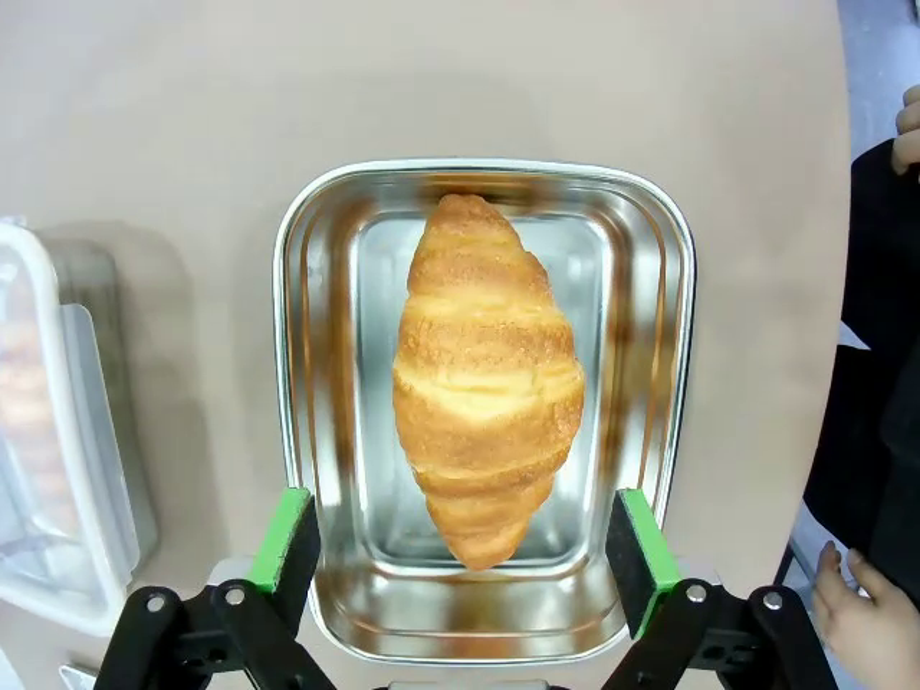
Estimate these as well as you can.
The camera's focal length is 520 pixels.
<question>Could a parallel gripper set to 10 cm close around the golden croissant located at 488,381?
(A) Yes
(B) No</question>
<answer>A</answer>
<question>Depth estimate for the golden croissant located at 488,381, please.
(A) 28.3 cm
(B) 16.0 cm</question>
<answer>B</answer>
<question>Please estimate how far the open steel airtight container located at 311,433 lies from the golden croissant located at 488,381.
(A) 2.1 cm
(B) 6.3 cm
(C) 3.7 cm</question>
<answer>B</answer>
